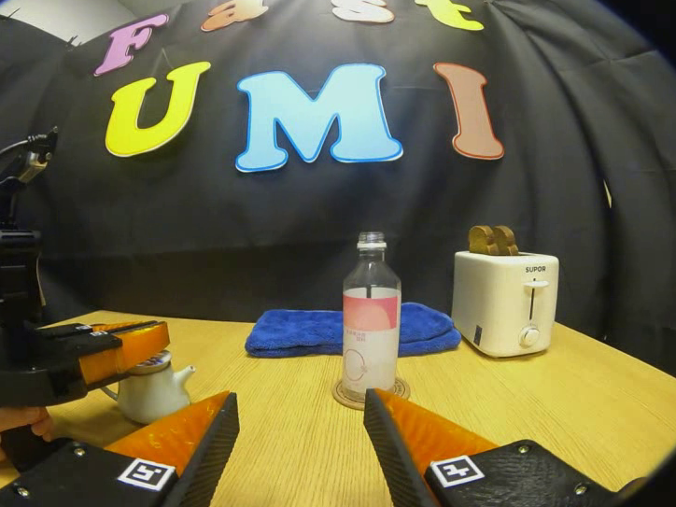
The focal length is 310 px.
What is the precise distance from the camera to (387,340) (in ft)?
0.919

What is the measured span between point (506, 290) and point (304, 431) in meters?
0.315

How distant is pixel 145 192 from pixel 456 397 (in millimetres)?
751

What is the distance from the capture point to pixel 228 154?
582 mm

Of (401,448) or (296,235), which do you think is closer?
(401,448)

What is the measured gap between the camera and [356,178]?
1.923 feet

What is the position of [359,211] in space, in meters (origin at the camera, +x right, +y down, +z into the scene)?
(0.043, -0.095, 0.588)

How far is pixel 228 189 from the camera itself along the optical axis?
58.4 centimetres

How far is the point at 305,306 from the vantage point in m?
0.601

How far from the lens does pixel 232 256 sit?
593 mm

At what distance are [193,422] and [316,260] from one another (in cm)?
50.2

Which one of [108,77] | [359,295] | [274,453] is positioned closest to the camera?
[274,453]

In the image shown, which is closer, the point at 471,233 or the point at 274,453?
the point at 274,453

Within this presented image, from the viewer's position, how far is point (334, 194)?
0.587 meters

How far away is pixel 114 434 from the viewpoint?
0.168 metres

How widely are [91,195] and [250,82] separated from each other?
53.7cm

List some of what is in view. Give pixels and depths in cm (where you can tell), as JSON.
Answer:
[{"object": "round coaster", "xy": [396, 388]}, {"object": "white teapot", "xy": [152, 396], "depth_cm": 20.4}, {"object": "blue cloth", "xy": [306, 333], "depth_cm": 45.4}, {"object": "clear water bottle", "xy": [371, 326]}, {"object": "white toaster", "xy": [506, 302], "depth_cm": 35.3}, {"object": "wooden table", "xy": [568, 401]}]

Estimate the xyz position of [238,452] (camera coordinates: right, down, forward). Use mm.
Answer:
(-78, 192, 187)
